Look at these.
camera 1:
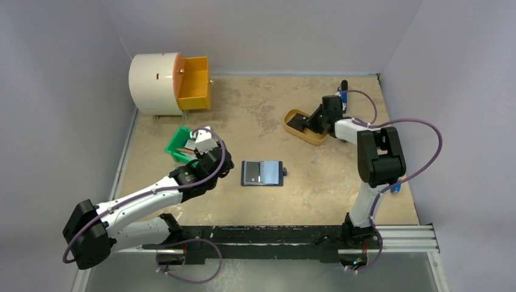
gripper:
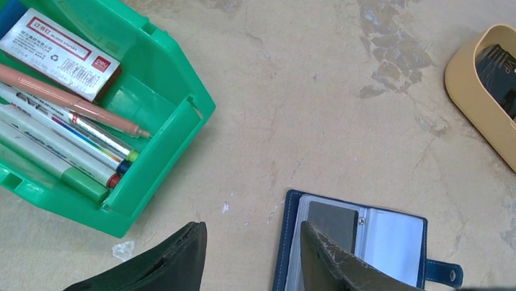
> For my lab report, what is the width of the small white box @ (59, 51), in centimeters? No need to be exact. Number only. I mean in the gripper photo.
4
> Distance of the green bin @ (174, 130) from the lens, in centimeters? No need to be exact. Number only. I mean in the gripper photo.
22
